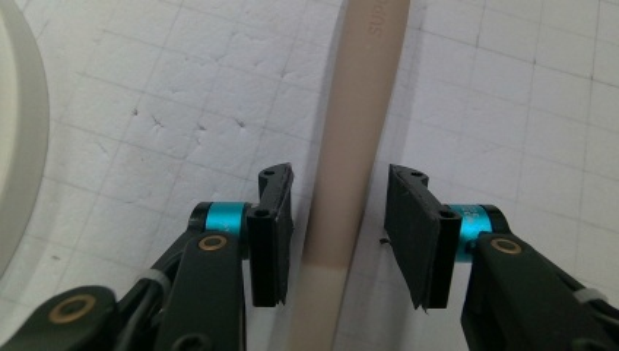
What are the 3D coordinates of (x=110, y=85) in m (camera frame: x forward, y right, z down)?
(0.118, -0.075, -0.034)

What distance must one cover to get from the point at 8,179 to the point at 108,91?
4.2cm

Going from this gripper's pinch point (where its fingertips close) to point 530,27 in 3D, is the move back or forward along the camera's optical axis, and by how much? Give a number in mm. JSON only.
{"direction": "forward", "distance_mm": 18}

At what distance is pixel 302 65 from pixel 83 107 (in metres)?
0.083

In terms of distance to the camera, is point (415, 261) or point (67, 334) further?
point (415, 261)

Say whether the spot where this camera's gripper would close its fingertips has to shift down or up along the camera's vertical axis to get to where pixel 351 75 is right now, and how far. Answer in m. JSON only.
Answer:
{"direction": "up", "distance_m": 0.041}

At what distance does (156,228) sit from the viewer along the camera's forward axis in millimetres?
108

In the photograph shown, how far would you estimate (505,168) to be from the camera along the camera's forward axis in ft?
0.387

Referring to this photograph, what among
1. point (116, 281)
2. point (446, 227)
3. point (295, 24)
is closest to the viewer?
point (446, 227)

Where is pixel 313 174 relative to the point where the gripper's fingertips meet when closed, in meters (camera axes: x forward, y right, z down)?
(0.000, -0.008, -0.008)

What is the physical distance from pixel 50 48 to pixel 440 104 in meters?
0.151

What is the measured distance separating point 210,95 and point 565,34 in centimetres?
14.8

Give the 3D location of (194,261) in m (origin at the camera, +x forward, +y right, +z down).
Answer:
(0.061, -0.022, 0.017)

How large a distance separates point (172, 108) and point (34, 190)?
0.174 feet

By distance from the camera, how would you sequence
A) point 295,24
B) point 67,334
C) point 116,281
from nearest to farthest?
point 67,334 → point 116,281 → point 295,24

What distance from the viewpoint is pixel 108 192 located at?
0.109 metres

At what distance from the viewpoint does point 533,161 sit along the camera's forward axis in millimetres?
119

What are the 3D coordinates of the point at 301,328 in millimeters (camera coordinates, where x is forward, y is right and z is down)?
(92, -2, 45)

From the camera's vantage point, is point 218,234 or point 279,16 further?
point 279,16

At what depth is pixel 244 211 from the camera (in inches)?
3.05

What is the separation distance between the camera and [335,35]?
4.97 inches

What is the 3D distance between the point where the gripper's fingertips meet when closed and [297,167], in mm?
18

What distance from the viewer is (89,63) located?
0.119 metres

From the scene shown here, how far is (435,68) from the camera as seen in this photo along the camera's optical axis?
4.94 inches

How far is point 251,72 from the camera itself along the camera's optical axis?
0.398 ft

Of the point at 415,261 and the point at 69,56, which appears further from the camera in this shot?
the point at 69,56

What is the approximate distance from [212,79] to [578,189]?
0.472 ft
